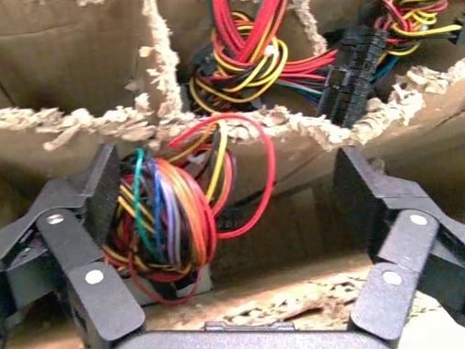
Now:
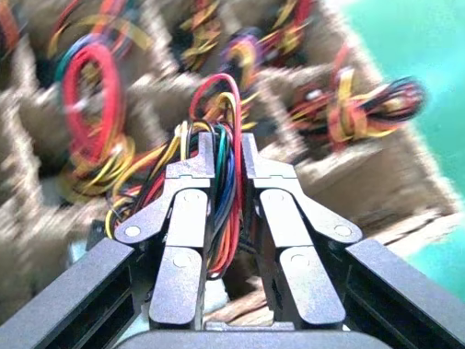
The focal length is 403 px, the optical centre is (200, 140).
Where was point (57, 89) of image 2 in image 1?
out of view
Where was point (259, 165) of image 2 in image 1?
moved
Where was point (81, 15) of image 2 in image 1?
out of view
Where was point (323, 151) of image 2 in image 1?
out of view
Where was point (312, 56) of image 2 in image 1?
out of view
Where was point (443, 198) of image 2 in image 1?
out of view
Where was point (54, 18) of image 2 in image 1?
out of view
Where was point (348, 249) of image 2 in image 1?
on the gripper
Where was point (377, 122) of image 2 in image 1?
out of view
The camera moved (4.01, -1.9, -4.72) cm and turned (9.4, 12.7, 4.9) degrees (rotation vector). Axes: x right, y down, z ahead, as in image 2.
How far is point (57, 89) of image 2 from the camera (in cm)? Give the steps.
In image 1: out of view, so can't triangulate
Depth by eye ≈ 25.1 cm
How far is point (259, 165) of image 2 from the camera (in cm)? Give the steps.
In image 1: it moved, so can't triangulate
Depth by eye ≈ 12.9 cm
